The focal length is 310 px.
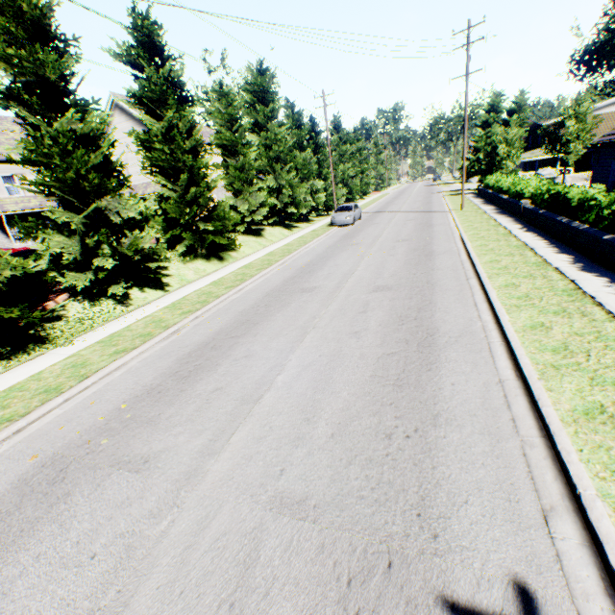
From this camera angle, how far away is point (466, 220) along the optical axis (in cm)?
1967

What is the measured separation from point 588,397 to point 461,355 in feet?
6.45

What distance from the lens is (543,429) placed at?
13.8ft

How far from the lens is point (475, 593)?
271cm

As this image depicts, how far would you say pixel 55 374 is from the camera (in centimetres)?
766

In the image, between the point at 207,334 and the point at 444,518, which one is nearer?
the point at 444,518

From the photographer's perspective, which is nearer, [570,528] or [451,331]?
[570,528]

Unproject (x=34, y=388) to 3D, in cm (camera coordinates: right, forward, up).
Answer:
(-633, 712, -188)

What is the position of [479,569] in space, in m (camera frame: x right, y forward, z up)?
(1.60, 2.86, -2.43)

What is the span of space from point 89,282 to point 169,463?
9.75 meters

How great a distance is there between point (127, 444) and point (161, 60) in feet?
55.8

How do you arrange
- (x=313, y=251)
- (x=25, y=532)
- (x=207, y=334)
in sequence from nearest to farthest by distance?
(x=25, y=532) → (x=207, y=334) → (x=313, y=251)

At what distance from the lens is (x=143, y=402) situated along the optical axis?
20.2ft

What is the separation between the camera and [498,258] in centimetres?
1132

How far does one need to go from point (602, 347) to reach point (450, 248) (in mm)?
9368

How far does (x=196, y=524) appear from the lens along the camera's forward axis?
364 centimetres

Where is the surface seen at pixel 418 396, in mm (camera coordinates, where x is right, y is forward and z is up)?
(1862, 5160, -1492)

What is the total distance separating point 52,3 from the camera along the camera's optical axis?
10.2m

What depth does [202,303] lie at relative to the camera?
1140 cm

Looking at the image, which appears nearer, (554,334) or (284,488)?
(284,488)

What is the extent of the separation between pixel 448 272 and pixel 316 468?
9083 millimetres

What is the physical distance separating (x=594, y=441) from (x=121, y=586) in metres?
5.60

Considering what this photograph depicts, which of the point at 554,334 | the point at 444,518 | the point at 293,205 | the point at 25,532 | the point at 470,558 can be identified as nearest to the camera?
the point at 470,558
